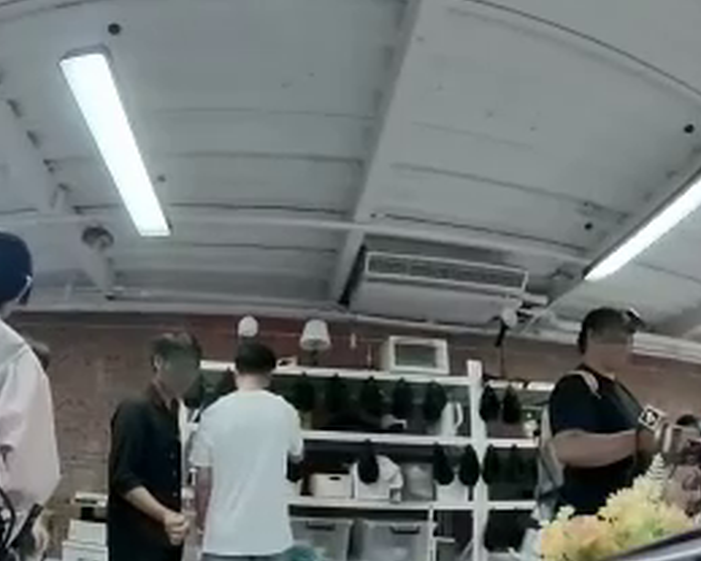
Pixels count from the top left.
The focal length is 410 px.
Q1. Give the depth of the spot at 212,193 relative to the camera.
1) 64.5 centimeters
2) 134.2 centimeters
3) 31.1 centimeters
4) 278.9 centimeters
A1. 4

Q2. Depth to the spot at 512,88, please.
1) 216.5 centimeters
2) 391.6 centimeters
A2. 1

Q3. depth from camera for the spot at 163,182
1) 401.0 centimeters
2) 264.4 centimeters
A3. 2

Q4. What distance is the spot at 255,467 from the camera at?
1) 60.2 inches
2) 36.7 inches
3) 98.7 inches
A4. 1

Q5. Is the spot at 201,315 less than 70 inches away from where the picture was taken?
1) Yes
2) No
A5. 2

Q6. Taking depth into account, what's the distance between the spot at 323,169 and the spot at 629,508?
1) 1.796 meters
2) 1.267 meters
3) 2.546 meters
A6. 3

